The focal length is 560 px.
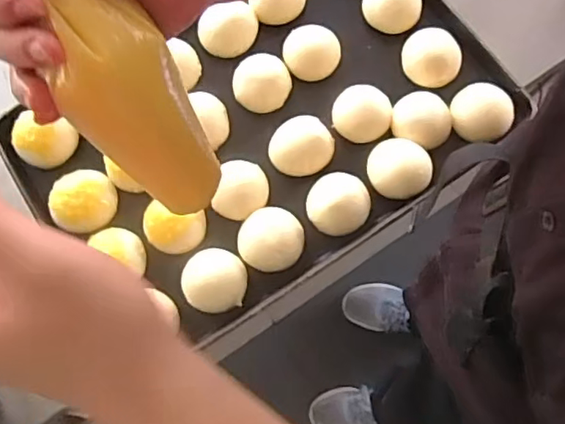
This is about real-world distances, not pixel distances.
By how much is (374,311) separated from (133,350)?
4.138 feet

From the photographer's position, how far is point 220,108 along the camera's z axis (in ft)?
2.385

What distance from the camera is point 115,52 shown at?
0.278 m

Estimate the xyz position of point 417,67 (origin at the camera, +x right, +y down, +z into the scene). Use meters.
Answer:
(0.174, -0.187, 0.723)

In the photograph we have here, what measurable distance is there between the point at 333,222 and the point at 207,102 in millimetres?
225

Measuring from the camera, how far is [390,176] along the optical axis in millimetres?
692

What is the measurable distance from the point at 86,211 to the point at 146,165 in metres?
0.402

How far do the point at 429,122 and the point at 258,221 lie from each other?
0.253m

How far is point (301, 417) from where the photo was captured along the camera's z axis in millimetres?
1515

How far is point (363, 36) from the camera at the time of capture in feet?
2.485

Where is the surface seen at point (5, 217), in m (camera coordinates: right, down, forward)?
(-0.107, 0.002, 0.218)

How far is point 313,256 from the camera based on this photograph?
69.3cm

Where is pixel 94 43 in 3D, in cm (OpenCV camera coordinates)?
(-9.1, -8.2, 27.1)

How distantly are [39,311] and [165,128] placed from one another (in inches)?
5.06

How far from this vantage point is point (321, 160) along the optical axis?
0.716 metres

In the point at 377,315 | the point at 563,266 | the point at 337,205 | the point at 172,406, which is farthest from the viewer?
the point at 377,315

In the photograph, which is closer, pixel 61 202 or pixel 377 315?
pixel 61 202

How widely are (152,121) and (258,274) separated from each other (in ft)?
1.312

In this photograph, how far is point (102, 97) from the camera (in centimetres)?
28.2

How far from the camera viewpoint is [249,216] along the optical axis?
68.5 centimetres

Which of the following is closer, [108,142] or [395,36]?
[108,142]

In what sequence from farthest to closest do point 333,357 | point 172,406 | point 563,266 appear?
point 333,357 > point 563,266 > point 172,406
